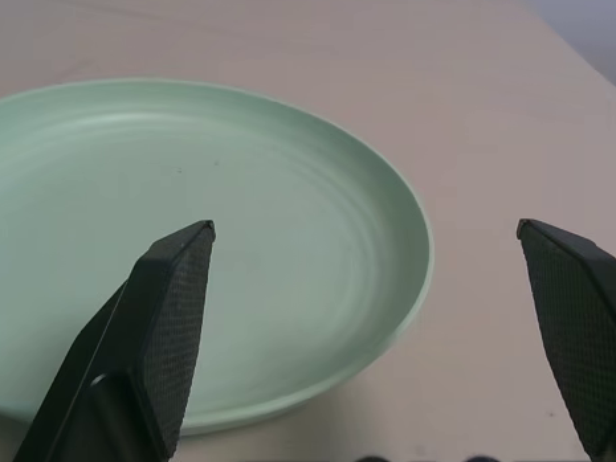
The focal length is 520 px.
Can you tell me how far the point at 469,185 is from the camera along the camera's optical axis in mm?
288

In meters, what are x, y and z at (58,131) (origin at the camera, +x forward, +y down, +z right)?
(0.244, -0.046, -0.116)

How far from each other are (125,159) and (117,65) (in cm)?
11.5

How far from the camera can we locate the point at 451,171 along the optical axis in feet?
0.98

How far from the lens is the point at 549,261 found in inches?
4.22

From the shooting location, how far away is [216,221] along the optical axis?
22.5cm

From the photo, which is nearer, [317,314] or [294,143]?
[317,314]

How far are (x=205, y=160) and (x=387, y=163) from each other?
0.291 ft

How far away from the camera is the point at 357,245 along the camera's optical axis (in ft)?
0.74

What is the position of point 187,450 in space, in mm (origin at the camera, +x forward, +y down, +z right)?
(150, 62, -34)

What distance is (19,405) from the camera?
0.422 feet

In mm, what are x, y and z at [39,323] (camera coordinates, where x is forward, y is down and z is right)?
(169, 30, -86)

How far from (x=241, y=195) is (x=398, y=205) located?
0.07 meters

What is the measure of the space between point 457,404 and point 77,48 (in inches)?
12.48

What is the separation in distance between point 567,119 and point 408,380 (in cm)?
29.1

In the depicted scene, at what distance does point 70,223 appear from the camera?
8.20 inches

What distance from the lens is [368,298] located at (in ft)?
0.65

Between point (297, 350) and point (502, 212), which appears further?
point (502, 212)

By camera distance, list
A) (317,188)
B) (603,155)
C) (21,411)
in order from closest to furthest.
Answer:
(21,411) → (317,188) → (603,155)

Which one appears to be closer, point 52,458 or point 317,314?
point 52,458

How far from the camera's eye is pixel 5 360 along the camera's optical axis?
0.16 metres

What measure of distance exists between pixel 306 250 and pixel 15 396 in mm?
114

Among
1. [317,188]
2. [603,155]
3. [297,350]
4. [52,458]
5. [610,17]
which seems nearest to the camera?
[52,458]
